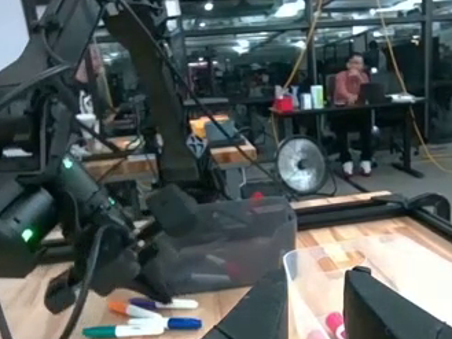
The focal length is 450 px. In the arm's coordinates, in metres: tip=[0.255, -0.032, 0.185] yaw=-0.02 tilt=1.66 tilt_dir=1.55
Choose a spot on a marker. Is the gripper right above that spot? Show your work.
Marker: pixel (100, 331)
Spot straight below the gripper: below the picture
Error right in the picture ≈ -0.229 m
Error up in the picture ≈ 0.331 m
Picture right, in the arm's axes = (cos(yaw), sin(yaw)) = (cos(-0.02), sin(-0.02)) = (1.000, -0.020)
Picture up, in the arm's axes = (-sin(yaw), cos(yaw)) = (0.020, 1.000)
Move = error right * picture right + error up * picture up = -0.229 * (1.000, -0.020) + 0.331 * (0.020, 1.000) = (-0.222, 0.336) m
Goal = tip + move = (0.255, -0.032) + (-0.222, 0.336) = (0.033, 0.304) m
Distance to move = sqrt((-0.222)^2 + 0.336^2) = 0.403 m
Lined up (within 0.02 m)? 0.403 >= 0.02, so no
